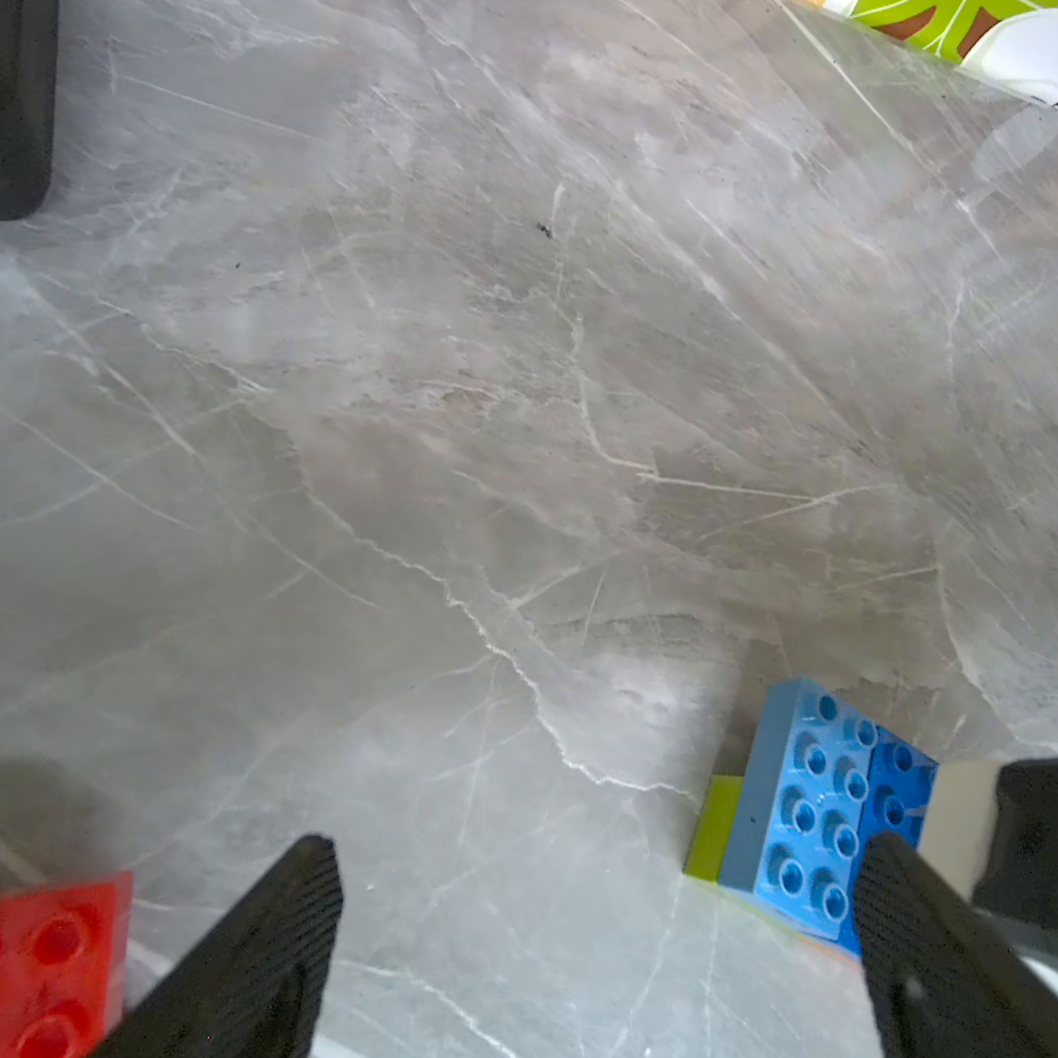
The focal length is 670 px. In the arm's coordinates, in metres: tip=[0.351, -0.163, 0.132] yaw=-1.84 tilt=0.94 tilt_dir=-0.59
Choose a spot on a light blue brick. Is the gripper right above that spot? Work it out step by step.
Light blue brick: at (791, 858)
Spot straight below the gripper: (434, 836)
Offset right in the picture ≈ 0.095 m
Offset up in the picture ≈ -0.006 m
Picture right, in the arm's axes = (cos(yaw), sin(yaw)) = (cos(-1.84), sin(-1.84)) = (-0.266, -0.964)
Picture up, in the arm's axes = (-sin(yaw), cos(yaw)) = (0.964, -0.266)
Move = offset right × picture right + offset up × picture up = 0.095 × (-0.266, -0.964) + (-0.006) × (0.964, -0.266) = (-0.031, -0.090) m
Target = tip + move = (0.351, -0.163) + (-0.031, -0.090) = (0.320, -0.253) m
Length of the move = √((-0.031)² + (-0.090)²) = 0.095 m
Lined up (within 0.02 m)? 0.095 ≥ 0.02, so no
